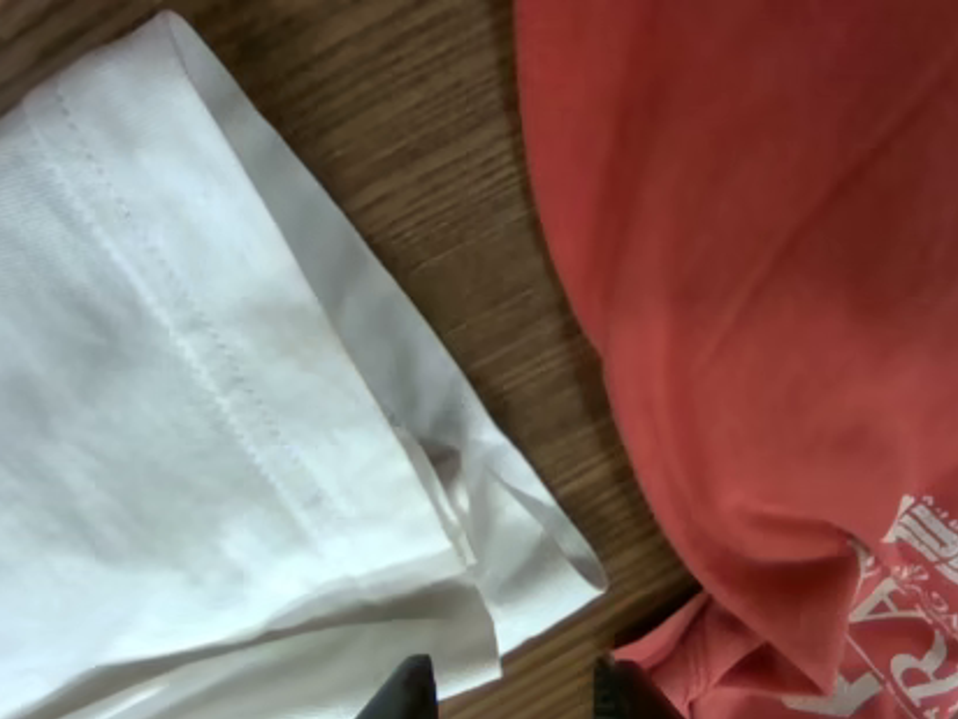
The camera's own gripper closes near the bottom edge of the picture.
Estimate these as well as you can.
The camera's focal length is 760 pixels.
If you compare the white cloth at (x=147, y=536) and the red T-shirt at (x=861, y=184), the one nearest the gripper jaws is the white cloth.
